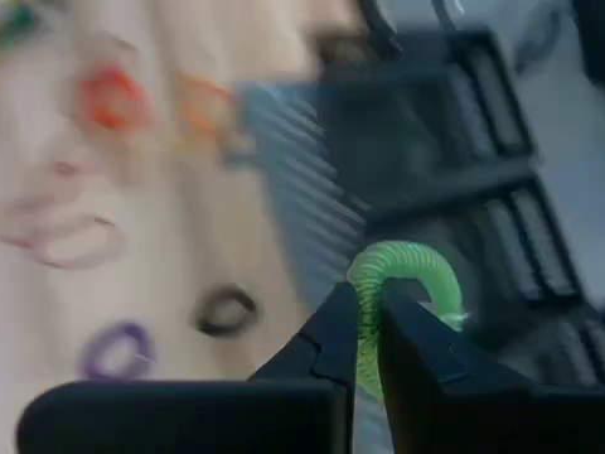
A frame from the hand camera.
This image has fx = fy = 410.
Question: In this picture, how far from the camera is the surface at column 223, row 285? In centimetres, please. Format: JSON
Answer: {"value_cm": 38.7}

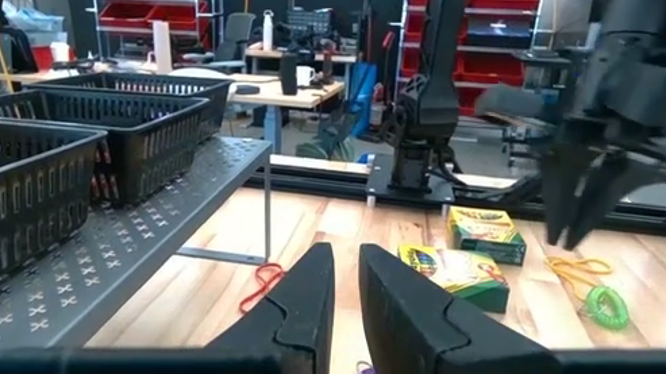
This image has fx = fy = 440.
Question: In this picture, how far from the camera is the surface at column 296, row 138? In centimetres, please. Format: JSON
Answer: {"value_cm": 306.4}

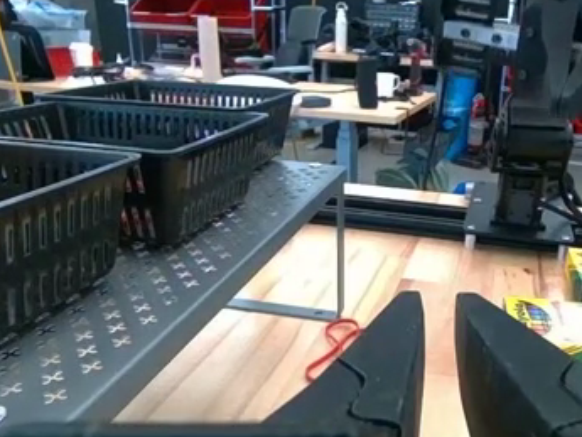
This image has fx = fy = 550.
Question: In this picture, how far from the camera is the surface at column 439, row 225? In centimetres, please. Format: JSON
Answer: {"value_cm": 64.2}

